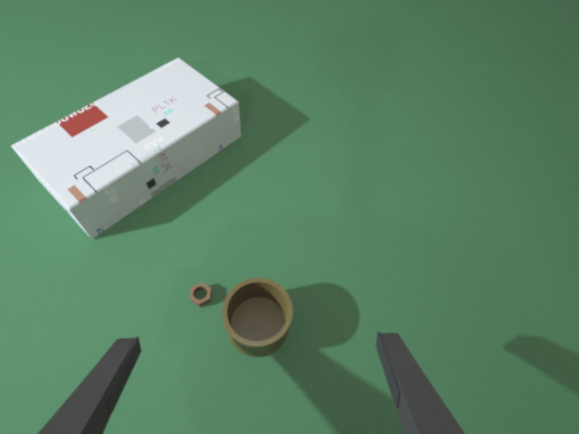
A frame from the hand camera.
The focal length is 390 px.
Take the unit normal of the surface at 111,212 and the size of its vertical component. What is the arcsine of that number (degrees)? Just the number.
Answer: 0
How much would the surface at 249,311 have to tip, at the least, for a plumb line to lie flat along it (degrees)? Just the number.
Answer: 90
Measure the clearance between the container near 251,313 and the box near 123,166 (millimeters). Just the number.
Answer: 80
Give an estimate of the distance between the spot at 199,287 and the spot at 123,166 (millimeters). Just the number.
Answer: 72
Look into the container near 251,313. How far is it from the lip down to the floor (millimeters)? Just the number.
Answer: 18
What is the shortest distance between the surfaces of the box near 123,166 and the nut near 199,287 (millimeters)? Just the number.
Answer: 60
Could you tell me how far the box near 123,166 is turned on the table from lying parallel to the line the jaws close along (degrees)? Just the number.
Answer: 46
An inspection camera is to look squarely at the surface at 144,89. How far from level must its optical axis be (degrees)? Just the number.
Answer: 90
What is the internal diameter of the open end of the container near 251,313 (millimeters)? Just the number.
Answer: 26
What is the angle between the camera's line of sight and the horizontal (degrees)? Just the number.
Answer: 58
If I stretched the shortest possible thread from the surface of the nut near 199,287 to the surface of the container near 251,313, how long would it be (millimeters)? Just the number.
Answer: 11
